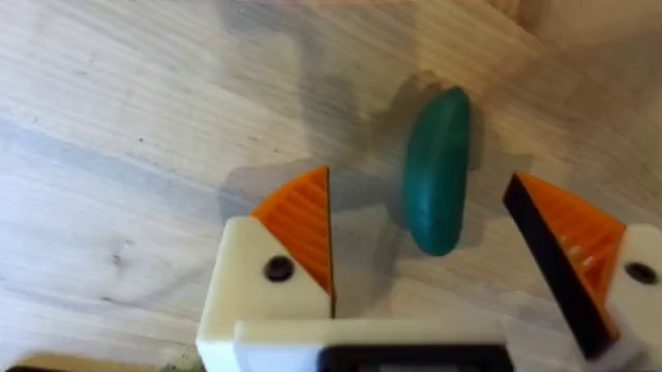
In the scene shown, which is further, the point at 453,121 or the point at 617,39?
the point at 617,39

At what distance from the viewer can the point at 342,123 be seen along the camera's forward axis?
0.198m

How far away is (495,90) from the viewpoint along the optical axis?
21.0cm

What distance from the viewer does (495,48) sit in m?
0.202

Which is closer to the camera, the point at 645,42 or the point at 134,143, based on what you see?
the point at 134,143

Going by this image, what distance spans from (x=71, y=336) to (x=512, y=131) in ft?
0.899

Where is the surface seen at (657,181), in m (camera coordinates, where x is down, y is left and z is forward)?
(-0.006, -0.221, 0.253)

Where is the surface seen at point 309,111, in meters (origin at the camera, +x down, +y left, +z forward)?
(-0.040, 0.009, 0.193)

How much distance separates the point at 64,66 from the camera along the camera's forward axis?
0.165 meters

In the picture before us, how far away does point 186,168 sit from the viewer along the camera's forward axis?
0.189m

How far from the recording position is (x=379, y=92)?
197 millimetres

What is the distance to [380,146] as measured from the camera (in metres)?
0.206

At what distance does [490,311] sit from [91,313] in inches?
9.78

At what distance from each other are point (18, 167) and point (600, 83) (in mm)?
312

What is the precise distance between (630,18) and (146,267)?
30.2 centimetres

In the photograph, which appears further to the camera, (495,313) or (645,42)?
(495,313)

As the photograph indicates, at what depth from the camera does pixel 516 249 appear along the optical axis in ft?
0.814

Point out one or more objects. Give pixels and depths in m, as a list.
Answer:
- vegetable (437, 169): 0.185 m
